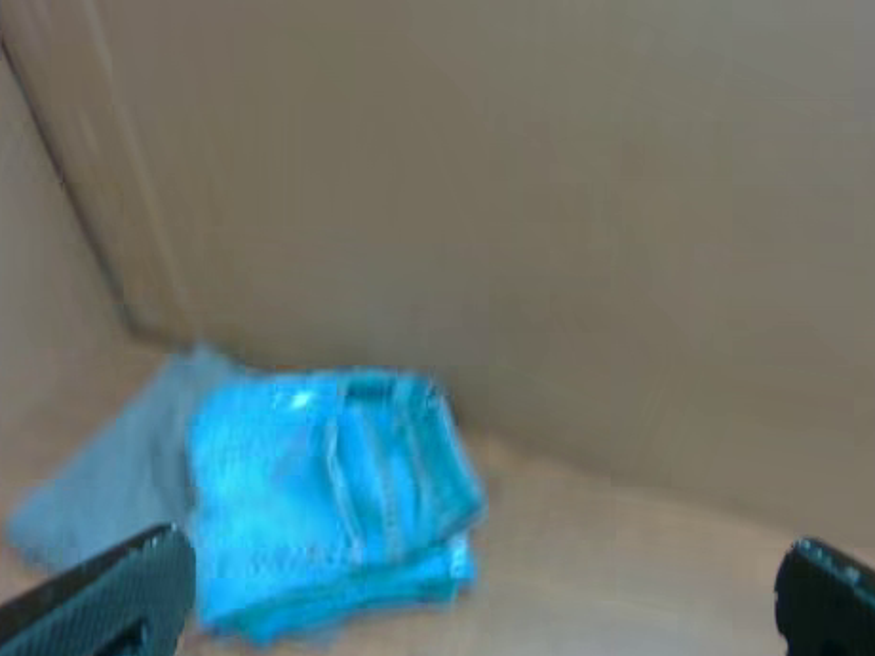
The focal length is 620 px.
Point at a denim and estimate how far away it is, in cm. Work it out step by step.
Pixel: (333, 478)
Endpoints: (195, 516), (480, 487)
Size in pixels = sqrt((480 - 195)**2 + (516 - 487)**2) = 286 px
True size ~ 23.3 cm
Distance from the camera = focal length * true size / size in pixels = 620 * 23.3 / 286 = 50.5 cm
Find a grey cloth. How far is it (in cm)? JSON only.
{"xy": [118, 491], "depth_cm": 54.6}
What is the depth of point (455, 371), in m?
0.645
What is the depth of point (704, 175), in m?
0.452
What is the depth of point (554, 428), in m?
0.662
